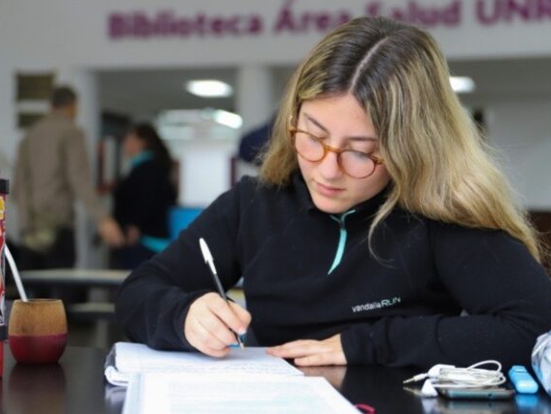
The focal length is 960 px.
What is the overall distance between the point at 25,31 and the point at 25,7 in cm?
21

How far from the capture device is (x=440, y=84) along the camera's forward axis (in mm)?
1580

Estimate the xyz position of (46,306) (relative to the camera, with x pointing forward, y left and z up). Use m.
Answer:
(1.32, 0.32, -0.14)

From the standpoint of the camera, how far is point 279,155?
68.8 inches

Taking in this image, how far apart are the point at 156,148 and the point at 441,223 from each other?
4920 millimetres

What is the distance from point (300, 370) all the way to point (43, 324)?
354 mm

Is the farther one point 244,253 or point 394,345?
point 244,253

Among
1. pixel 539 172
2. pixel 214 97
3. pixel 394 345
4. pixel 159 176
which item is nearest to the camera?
pixel 394 345

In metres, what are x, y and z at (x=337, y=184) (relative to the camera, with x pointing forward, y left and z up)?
(1.54, -0.10, 0.04)

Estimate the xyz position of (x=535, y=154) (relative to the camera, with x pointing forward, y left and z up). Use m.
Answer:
(10.42, -2.78, 0.56)

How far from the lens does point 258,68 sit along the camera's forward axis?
8.08m

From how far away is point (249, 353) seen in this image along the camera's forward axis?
140 cm

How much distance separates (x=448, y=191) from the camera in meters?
1.56

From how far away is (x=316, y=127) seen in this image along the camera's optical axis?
60.0 inches

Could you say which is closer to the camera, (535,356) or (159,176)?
(535,356)

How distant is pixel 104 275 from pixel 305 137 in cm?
292

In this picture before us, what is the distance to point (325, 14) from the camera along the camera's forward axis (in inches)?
309

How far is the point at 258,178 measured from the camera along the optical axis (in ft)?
5.90

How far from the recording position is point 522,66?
856 cm

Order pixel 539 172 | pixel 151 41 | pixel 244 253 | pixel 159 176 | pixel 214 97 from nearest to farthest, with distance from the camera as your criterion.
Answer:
1. pixel 244 253
2. pixel 159 176
3. pixel 151 41
4. pixel 539 172
5. pixel 214 97

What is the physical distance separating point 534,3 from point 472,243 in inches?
249

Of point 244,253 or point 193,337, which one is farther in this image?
point 244,253

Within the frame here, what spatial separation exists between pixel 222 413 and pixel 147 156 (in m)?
5.50
